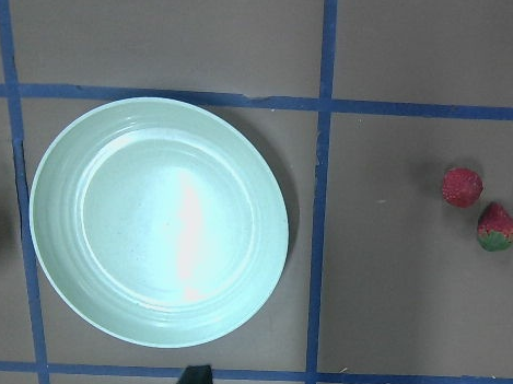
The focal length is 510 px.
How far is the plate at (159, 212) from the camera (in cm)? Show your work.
True span ≈ 19.5 cm
Edge pixels: (65, 129), (251, 316)
Span in pixels = √((251 - 65)² + (316 - 129)²) = 264 px
Depth = focal length × true span / span in pixels = 510 × 19.5 / 264 = 37.7 cm
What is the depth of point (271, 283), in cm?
40.7
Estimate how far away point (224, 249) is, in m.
0.414
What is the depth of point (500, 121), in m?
0.400
